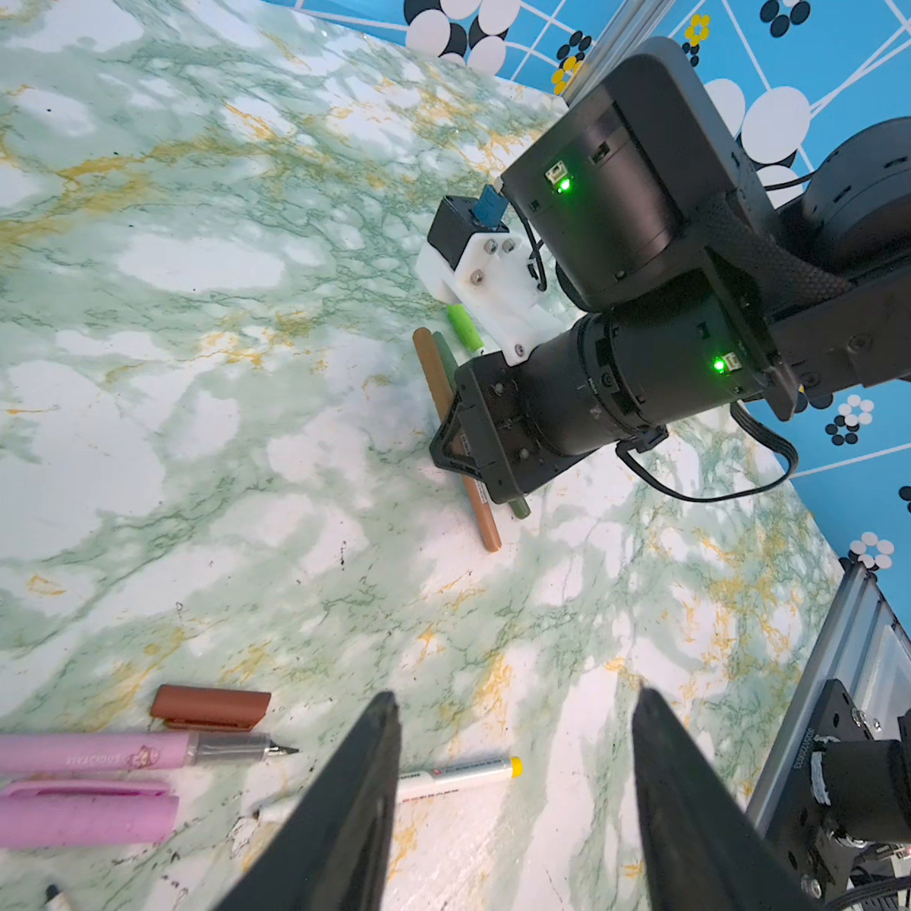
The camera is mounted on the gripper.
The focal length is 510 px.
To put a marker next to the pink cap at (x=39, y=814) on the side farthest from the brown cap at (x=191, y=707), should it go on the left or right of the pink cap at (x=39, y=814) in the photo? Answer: left
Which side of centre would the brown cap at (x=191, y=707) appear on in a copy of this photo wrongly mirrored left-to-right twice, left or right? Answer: left
